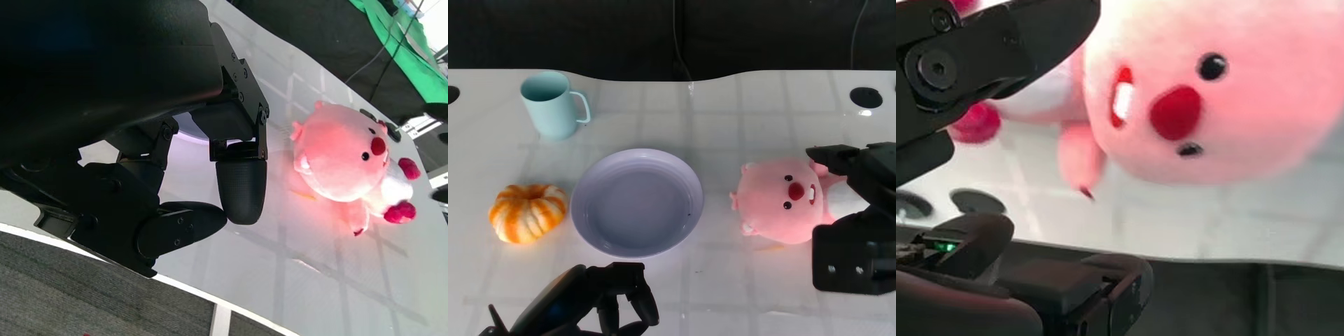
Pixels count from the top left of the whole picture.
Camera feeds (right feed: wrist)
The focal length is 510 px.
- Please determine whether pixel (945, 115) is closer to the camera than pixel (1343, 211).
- Yep.
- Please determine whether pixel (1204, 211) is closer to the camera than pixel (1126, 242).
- Yep.
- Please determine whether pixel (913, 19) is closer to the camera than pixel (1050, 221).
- Yep.
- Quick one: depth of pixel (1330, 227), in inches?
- Approx. 18.0 inches.
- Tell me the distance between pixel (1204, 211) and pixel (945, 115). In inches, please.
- Approx. 15.4 inches.
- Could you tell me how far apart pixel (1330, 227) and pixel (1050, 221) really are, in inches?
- Approx. 10.0 inches.
